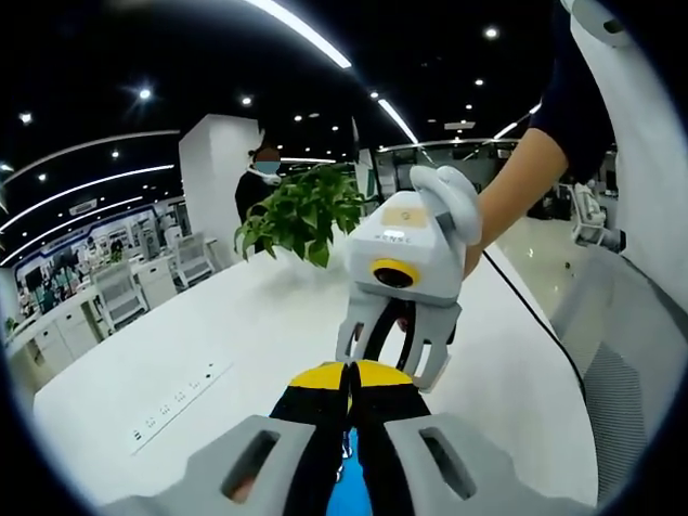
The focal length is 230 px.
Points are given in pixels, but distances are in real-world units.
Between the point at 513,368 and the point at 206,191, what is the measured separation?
145.13 inches

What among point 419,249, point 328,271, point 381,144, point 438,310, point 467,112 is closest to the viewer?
point 419,249

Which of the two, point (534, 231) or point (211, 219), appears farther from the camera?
point (534, 231)

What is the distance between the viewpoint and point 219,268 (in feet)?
8.757

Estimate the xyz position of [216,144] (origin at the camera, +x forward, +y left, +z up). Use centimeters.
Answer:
(269.7, 189.7, 167.1)

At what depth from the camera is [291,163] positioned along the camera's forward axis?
501.1 cm

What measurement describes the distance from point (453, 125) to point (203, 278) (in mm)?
6247

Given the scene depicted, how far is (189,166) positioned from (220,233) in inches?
54.00

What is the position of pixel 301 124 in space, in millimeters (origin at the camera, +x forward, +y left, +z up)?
(4116, 888, 2778)

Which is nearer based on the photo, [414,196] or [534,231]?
[414,196]

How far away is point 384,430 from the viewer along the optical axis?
0.051m

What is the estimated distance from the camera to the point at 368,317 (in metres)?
0.168

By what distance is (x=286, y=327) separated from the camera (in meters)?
0.471

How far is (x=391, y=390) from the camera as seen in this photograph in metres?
0.076

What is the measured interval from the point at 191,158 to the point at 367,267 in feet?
13.203

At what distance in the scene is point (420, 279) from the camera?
12.2 centimetres

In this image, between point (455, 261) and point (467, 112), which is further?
point (467, 112)

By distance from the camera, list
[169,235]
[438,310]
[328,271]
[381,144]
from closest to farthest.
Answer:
[438,310], [328,271], [169,235], [381,144]

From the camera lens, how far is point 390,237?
11.5cm

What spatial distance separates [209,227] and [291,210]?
122.58 inches

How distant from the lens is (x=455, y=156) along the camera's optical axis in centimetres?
501.7

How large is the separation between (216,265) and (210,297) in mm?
2274

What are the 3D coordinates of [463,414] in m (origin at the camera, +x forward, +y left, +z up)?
(0.200, -0.143, -0.189)
